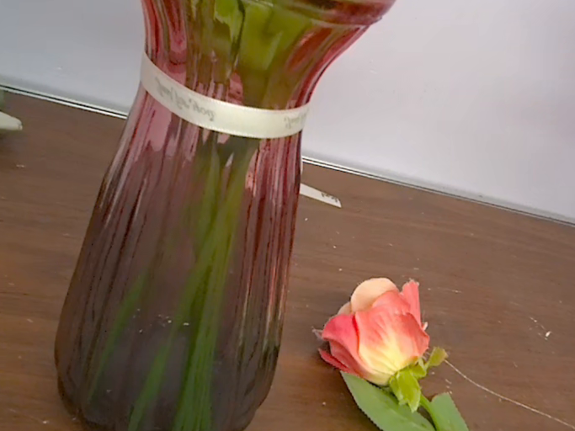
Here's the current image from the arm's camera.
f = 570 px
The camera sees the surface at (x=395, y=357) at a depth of 32.9 cm.
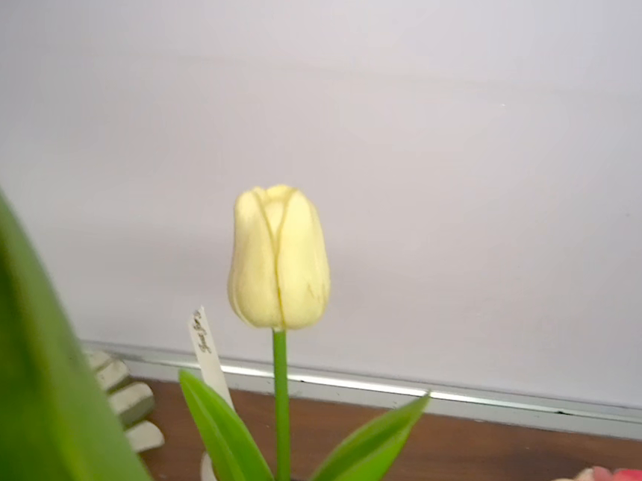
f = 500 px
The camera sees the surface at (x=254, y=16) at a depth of 35.2 cm.
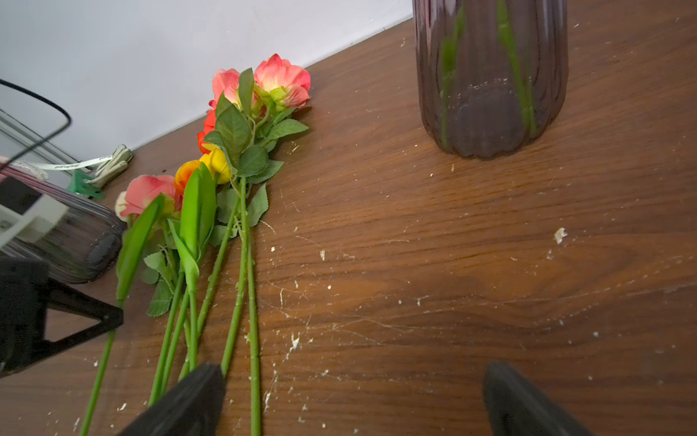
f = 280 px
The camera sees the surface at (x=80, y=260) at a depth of 35.1 cm.
